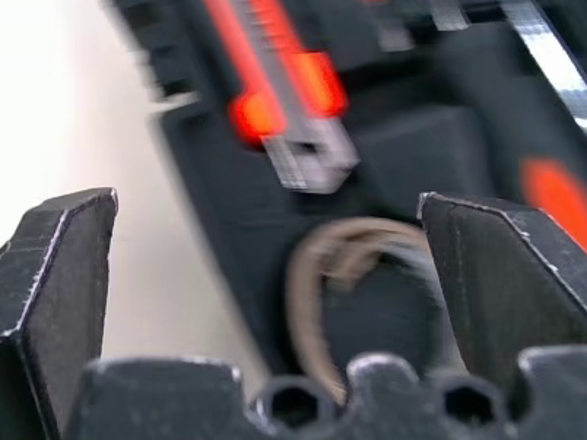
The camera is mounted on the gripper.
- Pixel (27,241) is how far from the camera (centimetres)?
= 7.0
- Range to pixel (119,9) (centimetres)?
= 16.9
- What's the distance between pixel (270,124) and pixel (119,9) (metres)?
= 0.060
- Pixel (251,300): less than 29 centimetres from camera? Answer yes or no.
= Yes.
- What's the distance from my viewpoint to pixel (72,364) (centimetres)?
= 7.1
